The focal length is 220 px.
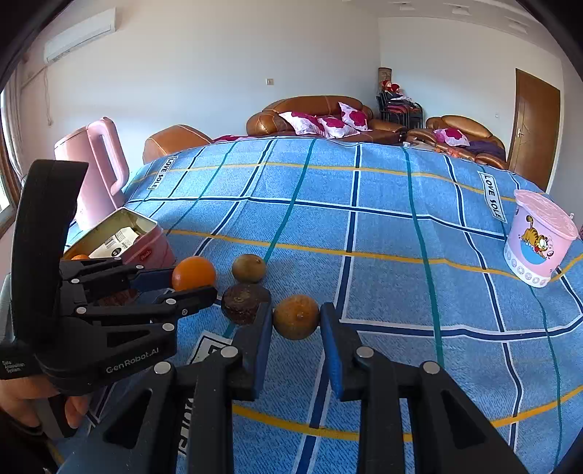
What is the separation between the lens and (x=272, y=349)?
143 mm

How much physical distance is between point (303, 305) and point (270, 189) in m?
0.222

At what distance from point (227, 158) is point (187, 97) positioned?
2125 millimetres

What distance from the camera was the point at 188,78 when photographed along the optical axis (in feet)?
5.083

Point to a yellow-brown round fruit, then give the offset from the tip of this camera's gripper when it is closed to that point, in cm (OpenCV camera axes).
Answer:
(296, 316), offset (0.0, -0.3, -1.9)

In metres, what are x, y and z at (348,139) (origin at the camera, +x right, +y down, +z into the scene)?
(0.564, -1.152, 2.070)

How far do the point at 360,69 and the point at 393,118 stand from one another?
3.366ft

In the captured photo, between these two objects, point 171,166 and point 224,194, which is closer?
point 224,194

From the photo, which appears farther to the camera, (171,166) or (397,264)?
(171,166)

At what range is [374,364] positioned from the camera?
0.066 meters

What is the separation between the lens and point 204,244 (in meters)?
0.238

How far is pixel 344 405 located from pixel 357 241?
0.157 meters

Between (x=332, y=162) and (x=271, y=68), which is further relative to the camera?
(x=271, y=68)

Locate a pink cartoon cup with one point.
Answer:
[539,237]

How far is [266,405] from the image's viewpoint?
112mm

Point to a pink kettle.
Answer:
(91,171)

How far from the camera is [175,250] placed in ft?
0.780

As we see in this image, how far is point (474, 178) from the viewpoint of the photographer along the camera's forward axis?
9.96 inches

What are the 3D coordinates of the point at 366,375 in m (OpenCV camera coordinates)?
(0.024, 0.042, 0.064)

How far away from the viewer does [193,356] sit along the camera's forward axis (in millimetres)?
139
